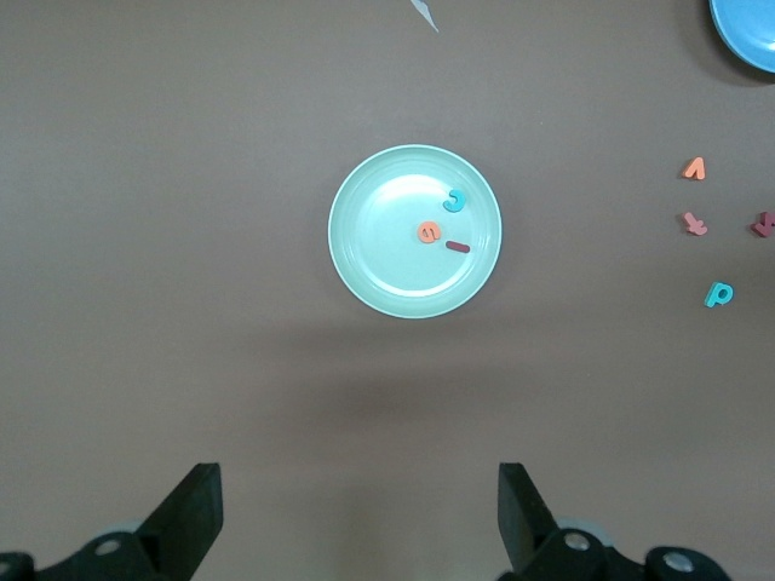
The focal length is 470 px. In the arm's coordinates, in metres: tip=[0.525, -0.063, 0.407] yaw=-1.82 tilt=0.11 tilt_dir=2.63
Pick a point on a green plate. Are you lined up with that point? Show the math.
Green plate: pixel (407, 277)
Where the gripper would land: (392, 281)
Error right in the picture ~ 0.018 m
Error up in the picture ~ 0.003 m
Picture right, in the arm's axes = (cos(yaw), sin(yaw)) = (cos(-1.82), sin(-1.82)) = (-0.247, -0.969)
Picture up, in the arm's axes = (-sin(yaw), cos(yaw)) = (0.969, -0.247)
Move = error right * picture right + error up * picture up = 0.018 * (-0.247, -0.969) + 0.003 * (0.969, -0.247) = (-0.002, -0.018) m
New position = tip + move = (0.525, -0.063) + (-0.002, -0.018) = (0.523, -0.081) m
Distance to move = sqrt((-0.002)**2 + (-0.018)**2) = 0.018 m
Lined up (within 0.02 m)? 0.018 < 0.02, so yes
